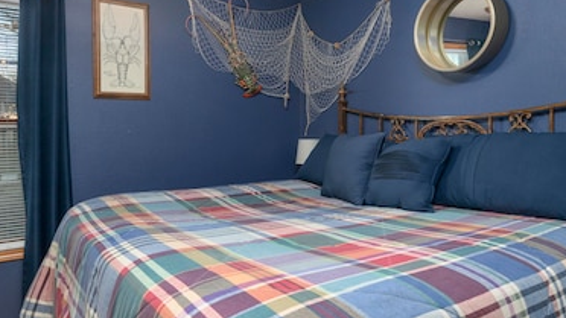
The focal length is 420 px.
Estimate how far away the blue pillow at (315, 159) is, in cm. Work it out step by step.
Endpoints: (325, 134), (309, 183)
True span ≈ 35.4 cm
Apparent span = √((325 - 309)² + (183 - 134)²) = 52 px
Depth = focal length × true span / apparent span = 420 × 35.4 / 52 = 285.9 cm
